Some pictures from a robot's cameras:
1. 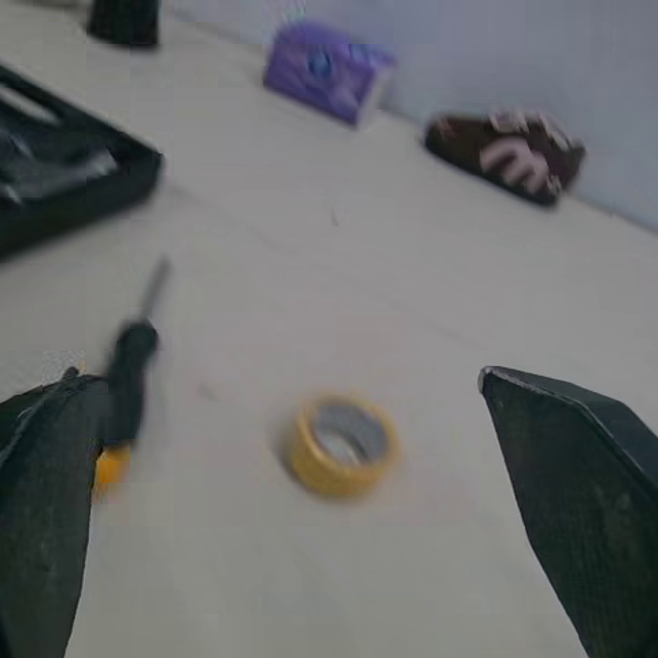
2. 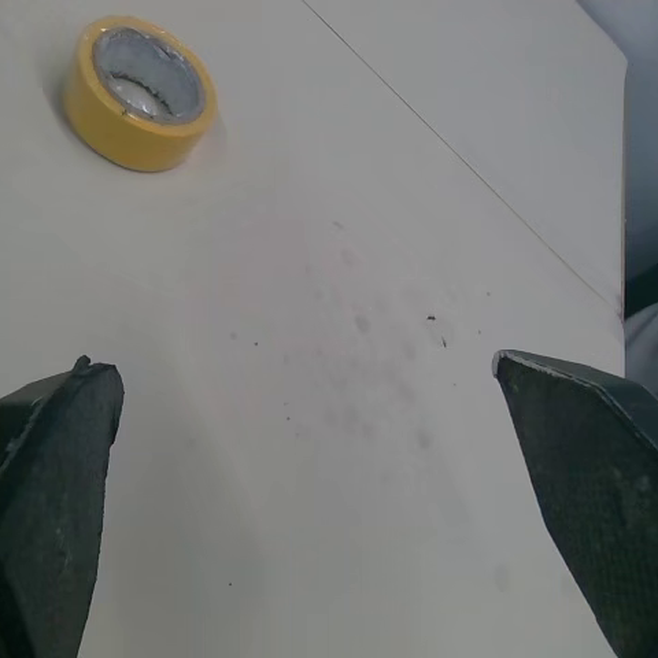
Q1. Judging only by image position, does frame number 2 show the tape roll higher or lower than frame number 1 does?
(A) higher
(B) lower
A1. (A) higher

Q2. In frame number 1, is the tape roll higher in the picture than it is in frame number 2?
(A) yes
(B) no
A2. (B) no

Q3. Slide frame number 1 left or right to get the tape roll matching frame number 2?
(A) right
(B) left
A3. (B) left

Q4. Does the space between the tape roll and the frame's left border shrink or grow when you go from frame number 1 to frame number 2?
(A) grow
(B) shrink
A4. (B) shrink

